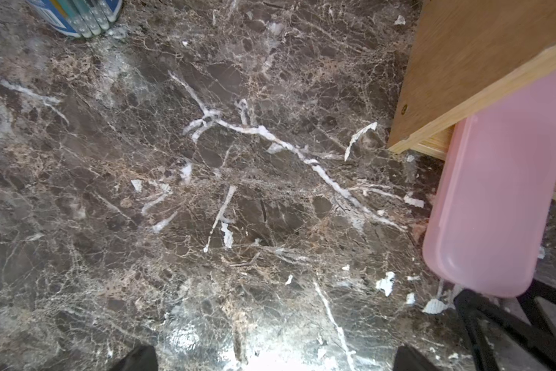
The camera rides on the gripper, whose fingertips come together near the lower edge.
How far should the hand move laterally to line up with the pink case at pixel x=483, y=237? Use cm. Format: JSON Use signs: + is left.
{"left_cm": -14.5}
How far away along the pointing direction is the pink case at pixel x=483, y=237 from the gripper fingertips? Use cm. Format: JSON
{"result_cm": 8.8}
